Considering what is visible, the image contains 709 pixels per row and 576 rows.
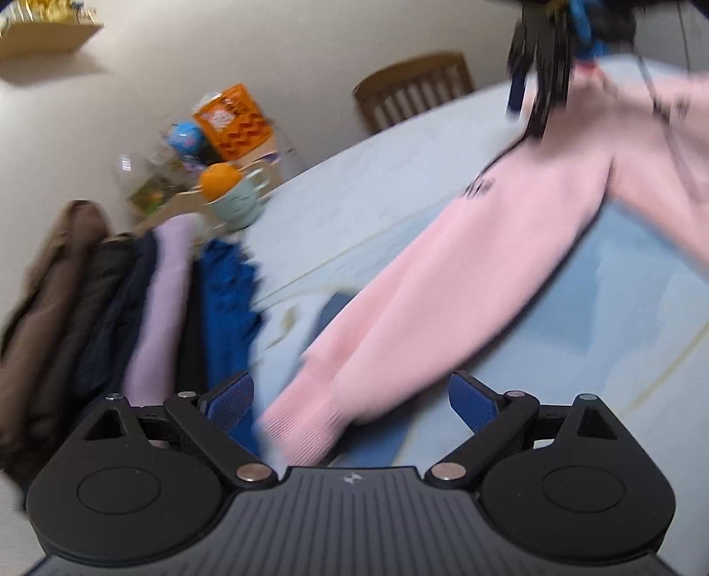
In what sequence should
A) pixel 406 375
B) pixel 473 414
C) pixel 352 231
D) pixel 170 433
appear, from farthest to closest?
pixel 352 231 → pixel 406 375 → pixel 473 414 → pixel 170 433

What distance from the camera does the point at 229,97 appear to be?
817 millimetres

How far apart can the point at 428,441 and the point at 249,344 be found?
21.8 centimetres

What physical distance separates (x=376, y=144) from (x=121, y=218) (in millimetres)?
556

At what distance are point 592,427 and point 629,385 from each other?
14.1cm

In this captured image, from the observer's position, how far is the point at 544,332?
0.21 m

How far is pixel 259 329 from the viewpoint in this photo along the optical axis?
1.163ft

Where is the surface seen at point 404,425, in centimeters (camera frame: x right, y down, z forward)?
(3.6, 9.3, 21.6)

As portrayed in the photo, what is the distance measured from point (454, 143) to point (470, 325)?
13.86 inches

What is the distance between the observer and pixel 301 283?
377 mm

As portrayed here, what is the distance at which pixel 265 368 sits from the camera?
31.1cm

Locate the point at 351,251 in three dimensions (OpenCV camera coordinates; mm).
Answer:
(-2, -46, 375)

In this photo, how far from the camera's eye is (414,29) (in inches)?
36.26

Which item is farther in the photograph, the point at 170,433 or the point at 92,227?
the point at 92,227

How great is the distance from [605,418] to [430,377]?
0.14m

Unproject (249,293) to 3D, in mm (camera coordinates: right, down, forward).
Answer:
(-125, 1, 389)

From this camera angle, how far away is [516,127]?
415mm

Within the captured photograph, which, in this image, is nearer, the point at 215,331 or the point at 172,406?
the point at 172,406

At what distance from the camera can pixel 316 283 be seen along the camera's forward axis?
0.36 metres

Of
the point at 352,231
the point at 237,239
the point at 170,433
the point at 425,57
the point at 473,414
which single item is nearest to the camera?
the point at 170,433

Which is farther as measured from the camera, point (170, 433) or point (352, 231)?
point (352, 231)

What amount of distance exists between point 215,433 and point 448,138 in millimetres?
519

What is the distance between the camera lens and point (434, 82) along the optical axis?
3.458 feet
